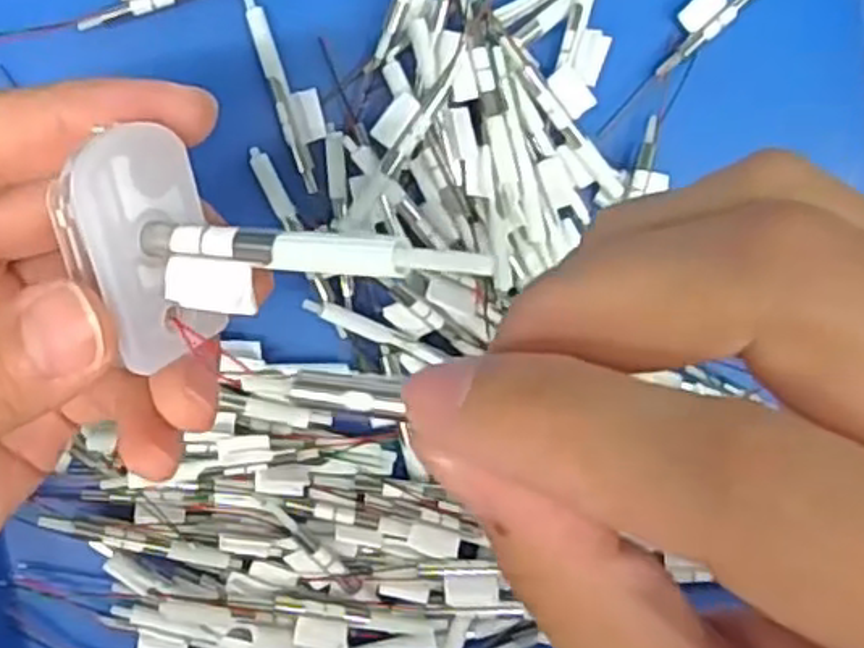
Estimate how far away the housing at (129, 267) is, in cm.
14.8
